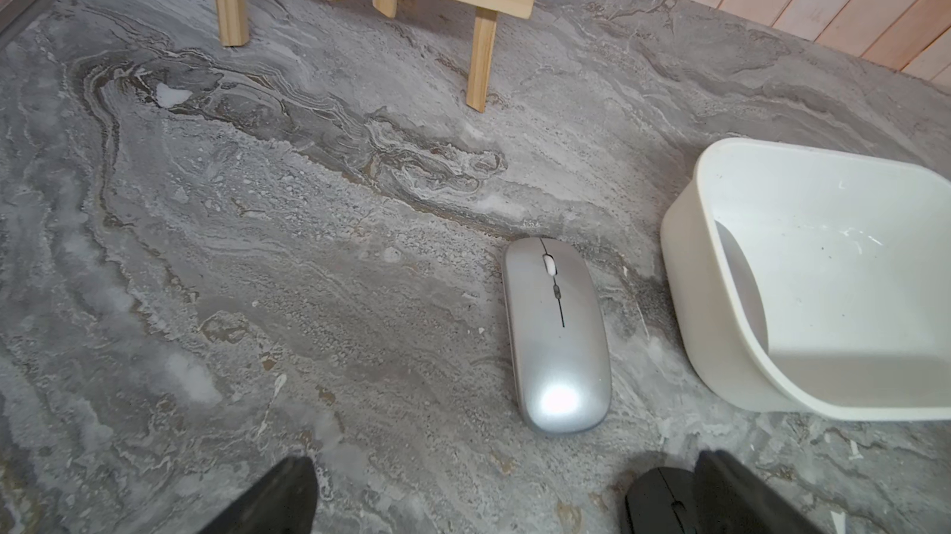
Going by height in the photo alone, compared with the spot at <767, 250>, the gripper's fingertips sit lower.
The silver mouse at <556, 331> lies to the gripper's right.
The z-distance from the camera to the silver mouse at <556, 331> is 220 mm.
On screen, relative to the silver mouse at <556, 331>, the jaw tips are lower.
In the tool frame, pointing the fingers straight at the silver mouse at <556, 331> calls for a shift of 28 mm right and 53 mm down.
